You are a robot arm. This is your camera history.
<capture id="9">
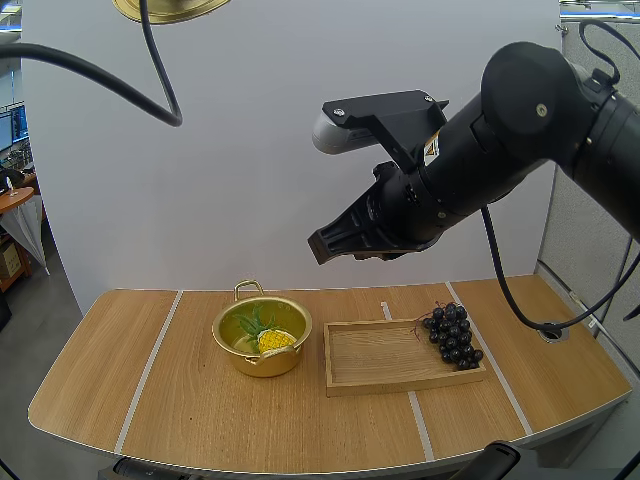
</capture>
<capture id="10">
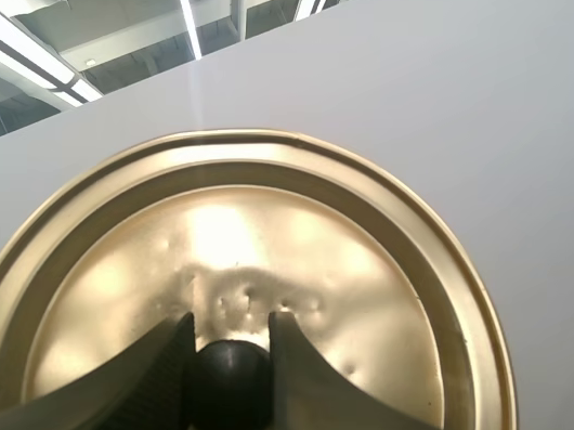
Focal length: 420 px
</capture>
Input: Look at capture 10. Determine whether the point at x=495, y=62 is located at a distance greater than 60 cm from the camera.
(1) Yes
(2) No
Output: 2
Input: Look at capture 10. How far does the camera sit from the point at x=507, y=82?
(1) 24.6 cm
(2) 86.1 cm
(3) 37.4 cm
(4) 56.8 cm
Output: 3
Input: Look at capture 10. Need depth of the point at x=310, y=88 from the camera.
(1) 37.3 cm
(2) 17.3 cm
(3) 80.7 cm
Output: 1
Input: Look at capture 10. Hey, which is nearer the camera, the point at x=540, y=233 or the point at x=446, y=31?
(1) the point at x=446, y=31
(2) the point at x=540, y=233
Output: 2
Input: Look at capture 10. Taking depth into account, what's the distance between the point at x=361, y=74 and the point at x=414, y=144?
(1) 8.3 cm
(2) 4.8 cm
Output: 1
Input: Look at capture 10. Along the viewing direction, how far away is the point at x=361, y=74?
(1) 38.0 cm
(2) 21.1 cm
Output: 1
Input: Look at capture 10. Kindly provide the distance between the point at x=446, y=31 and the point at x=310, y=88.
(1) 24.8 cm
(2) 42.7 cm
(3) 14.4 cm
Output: 3
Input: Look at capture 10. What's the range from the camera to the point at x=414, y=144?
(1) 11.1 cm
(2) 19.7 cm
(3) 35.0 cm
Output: 3
